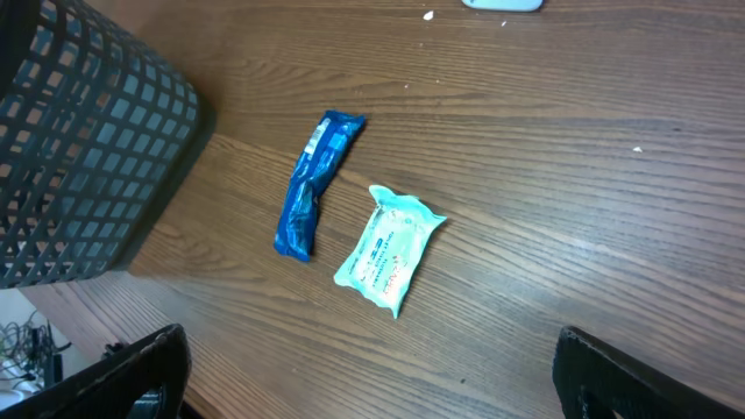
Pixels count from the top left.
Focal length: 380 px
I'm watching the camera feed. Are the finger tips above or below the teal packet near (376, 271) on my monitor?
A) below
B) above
A

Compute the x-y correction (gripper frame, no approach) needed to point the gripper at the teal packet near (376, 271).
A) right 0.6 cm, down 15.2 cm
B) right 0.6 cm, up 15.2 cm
A

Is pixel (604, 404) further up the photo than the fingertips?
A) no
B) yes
A

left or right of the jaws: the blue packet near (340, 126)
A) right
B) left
B

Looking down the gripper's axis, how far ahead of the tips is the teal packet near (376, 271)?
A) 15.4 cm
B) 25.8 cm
B

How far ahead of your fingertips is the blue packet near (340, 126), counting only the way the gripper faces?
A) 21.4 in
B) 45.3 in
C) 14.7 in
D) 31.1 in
C

